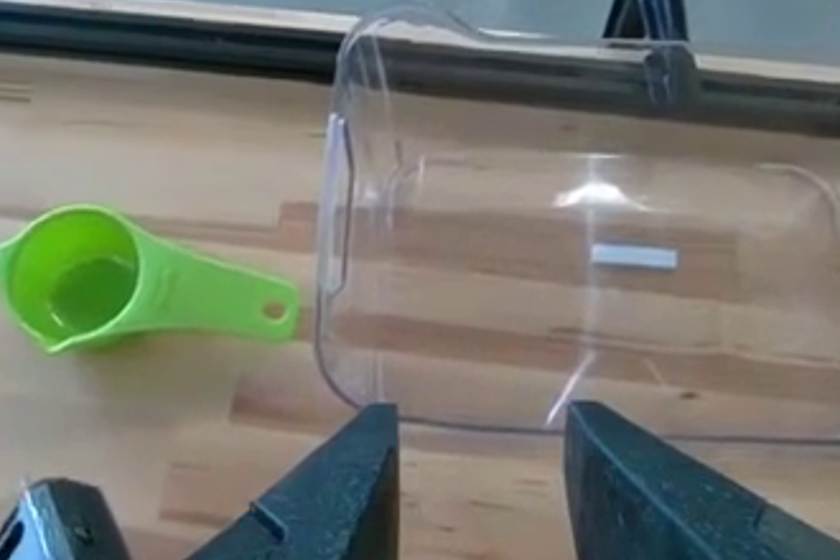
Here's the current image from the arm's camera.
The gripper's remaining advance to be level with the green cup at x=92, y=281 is 28.2 centimeters.
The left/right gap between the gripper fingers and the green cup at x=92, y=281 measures 16.7 centimeters to the left.
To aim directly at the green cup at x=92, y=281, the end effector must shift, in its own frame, down.
